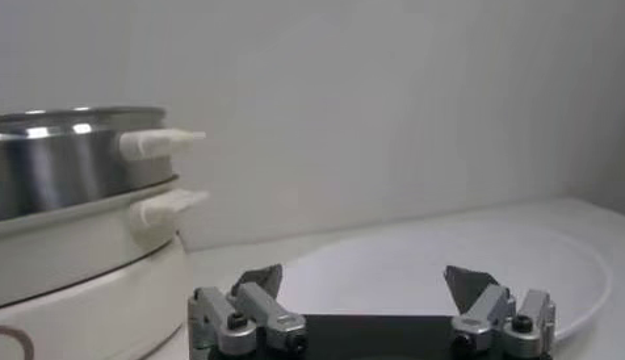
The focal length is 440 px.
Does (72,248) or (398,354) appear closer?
(398,354)

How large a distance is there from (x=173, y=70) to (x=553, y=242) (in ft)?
1.96

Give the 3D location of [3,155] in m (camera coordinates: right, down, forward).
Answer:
(-0.217, -0.017, 0.322)

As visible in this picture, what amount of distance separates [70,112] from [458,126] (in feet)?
1.78

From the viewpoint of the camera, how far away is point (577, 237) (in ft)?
1.65

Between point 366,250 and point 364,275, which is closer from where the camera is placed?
point 364,275

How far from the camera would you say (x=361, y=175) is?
0.71 metres

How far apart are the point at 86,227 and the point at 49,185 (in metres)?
0.04

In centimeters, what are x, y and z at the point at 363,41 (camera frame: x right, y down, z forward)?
(8.0, -21.6, 67.5)

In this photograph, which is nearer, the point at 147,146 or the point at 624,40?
the point at 147,146

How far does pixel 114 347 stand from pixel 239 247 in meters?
0.37

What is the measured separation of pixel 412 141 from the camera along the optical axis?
696 mm

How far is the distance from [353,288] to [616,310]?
238mm

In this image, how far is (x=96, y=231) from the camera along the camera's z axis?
362 mm

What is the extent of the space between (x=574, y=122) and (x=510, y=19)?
0.648ft

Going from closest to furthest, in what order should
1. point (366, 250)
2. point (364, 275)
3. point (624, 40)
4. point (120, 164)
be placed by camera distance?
point (120, 164), point (364, 275), point (366, 250), point (624, 40)

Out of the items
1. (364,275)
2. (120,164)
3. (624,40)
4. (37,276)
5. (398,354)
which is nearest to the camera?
(398,354)

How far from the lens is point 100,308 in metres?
0.36

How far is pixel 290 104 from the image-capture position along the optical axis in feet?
2.31

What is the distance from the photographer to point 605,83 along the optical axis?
657 millimetres

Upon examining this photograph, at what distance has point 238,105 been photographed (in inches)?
28.11

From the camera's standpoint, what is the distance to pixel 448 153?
2.280 feet

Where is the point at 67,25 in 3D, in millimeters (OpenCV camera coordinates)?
(-385, -243, 711)
